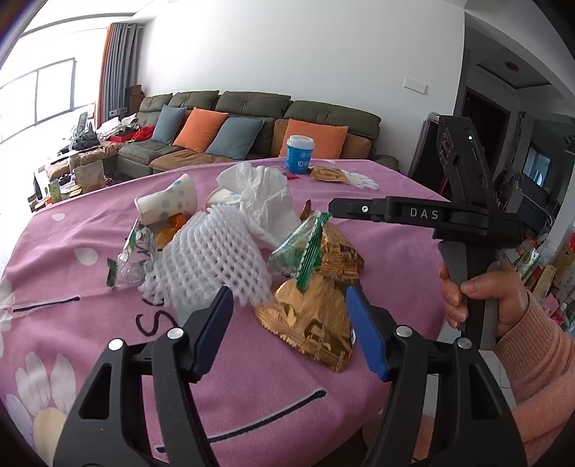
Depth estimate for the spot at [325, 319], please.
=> 5.9 inches
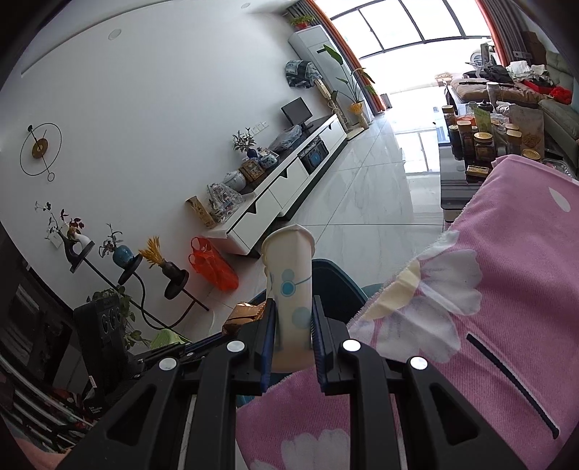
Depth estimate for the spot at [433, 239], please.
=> 39.3 inches
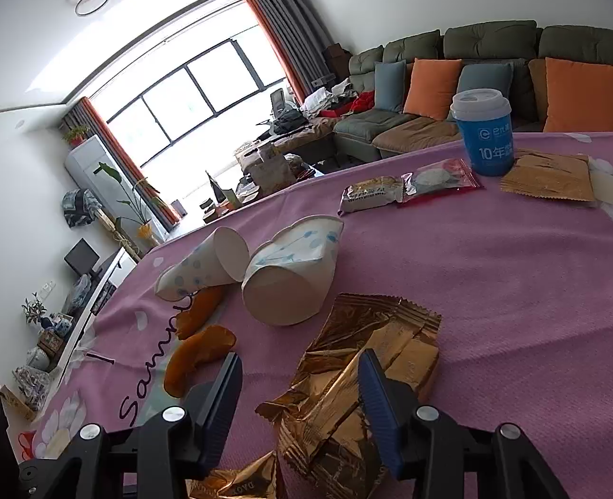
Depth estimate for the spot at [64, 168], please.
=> 103.3 inches
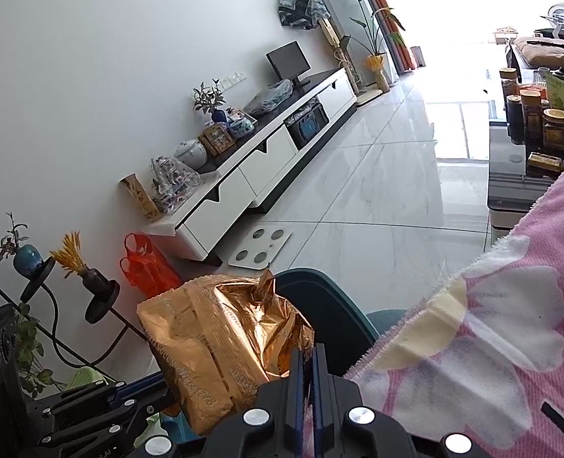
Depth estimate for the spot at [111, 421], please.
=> 5.1 inches
